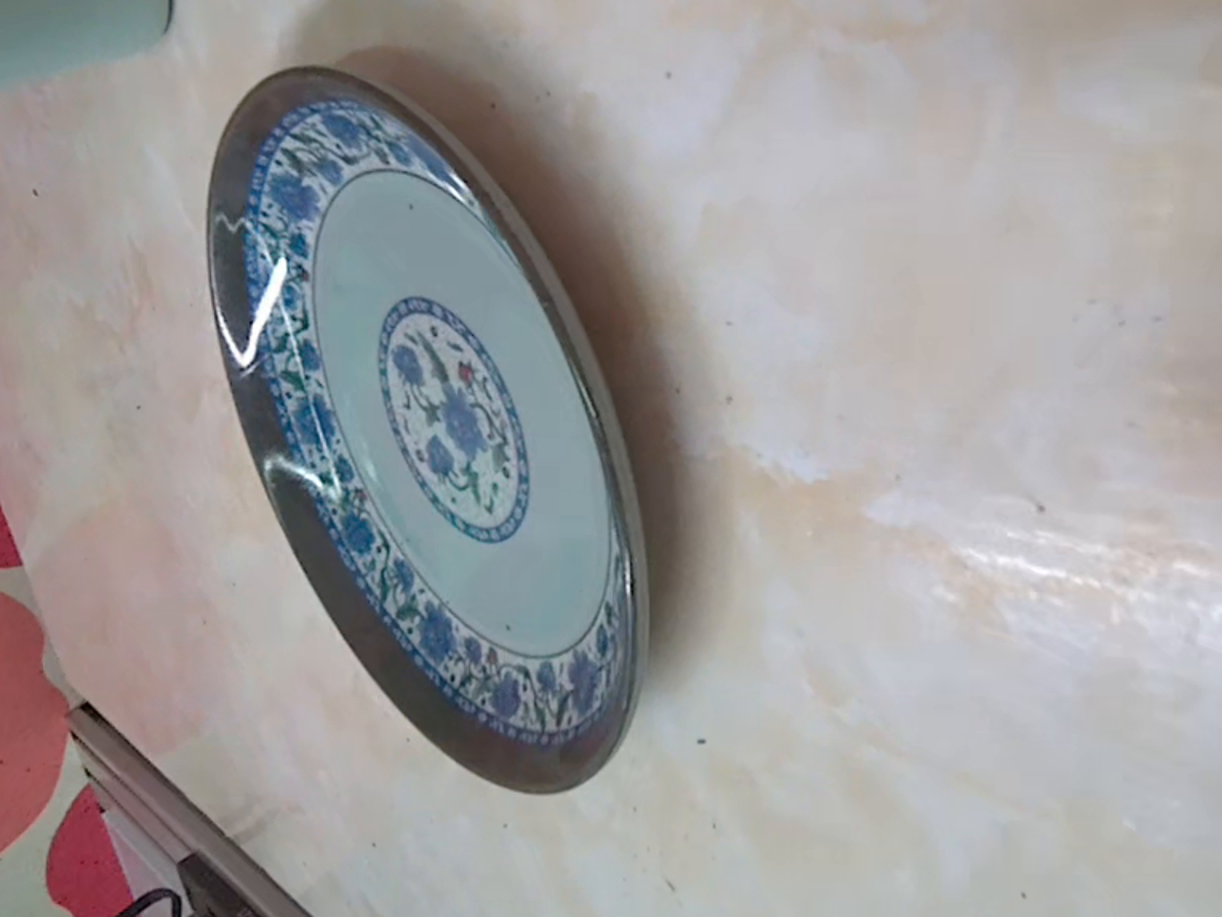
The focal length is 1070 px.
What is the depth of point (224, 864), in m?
0.566
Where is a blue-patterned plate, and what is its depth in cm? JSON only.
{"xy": [411, 368], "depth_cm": 24.3}
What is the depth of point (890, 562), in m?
0.164
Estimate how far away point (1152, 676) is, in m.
0.139
